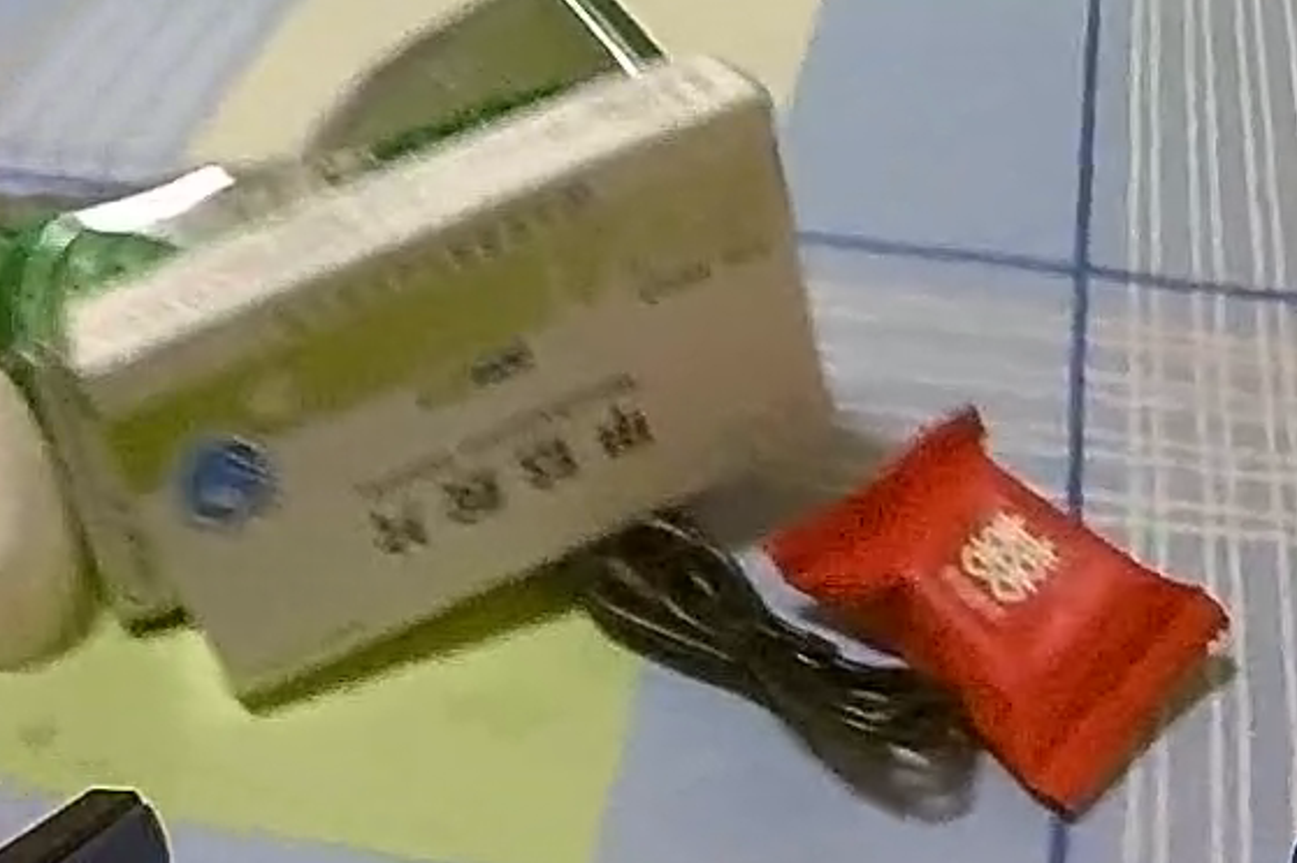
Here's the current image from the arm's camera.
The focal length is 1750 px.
### Suppose the fingers open to 2.7 centimeters. Is the red candy packet narrow enough to slip between them?
nope

### Could you check if the white medicine box @ [481, 372] is to the left or right of the red candy packet in this image?
left

### Please state whether the white medicine box @ [481, 372] is down or up from the red candy packet in the image frame.
up

